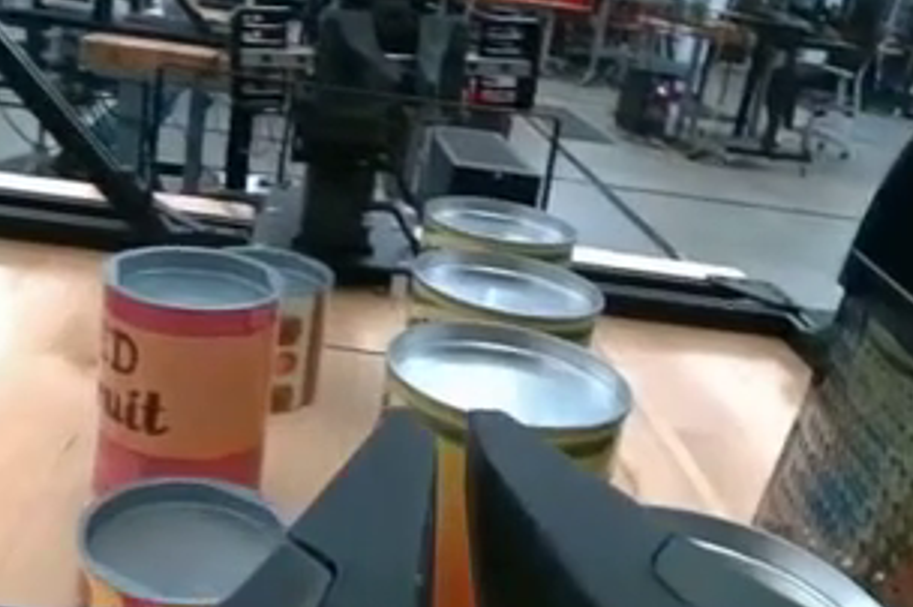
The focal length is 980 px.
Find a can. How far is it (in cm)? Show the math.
Position in the image: (154, 329)
Opposite edges: (99, 367), (270, 375)
Apparent size = √((270 - 99)² + (375 - 367)²) = 171 px
True size ≈ 5.8 cm
Distance = focal length × true size / apparent size = 980 × 5.8 / 171 = 33.2 cm
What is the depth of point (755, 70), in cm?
561.2
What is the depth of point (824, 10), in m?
5.368
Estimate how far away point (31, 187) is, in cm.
82.4
